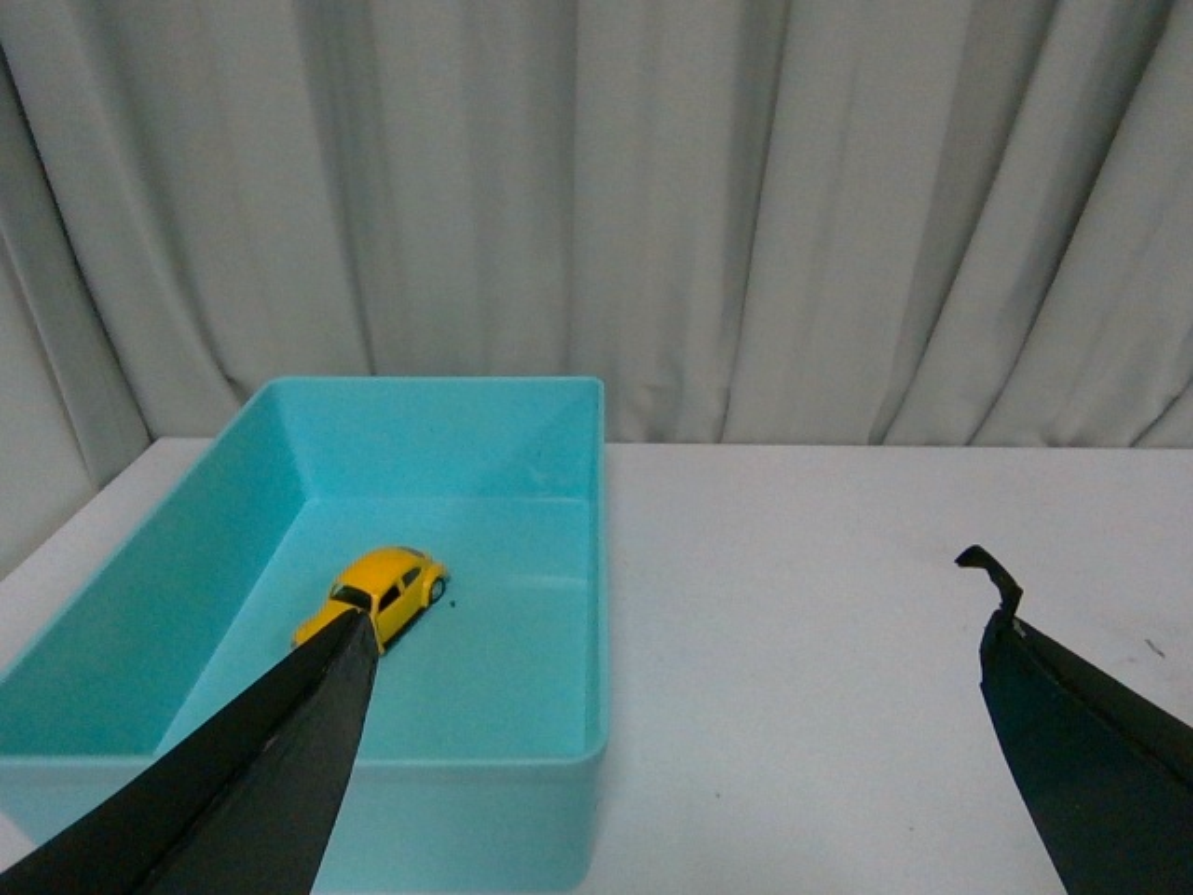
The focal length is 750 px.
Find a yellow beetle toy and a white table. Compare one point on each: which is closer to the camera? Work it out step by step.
Yellow beetle toy: at (383, 590), depth ≈ 41.3 cm
White table: at (839, 633), depth ≈ 46.1 cm
Depths: 41.3 < 46.1
Closer to the camera: yellow beetle toy
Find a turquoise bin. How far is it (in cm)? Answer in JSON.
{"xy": [560, 448], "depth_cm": 55.7}
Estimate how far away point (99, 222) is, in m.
0.495
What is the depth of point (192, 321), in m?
0.534
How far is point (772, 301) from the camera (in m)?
0.529
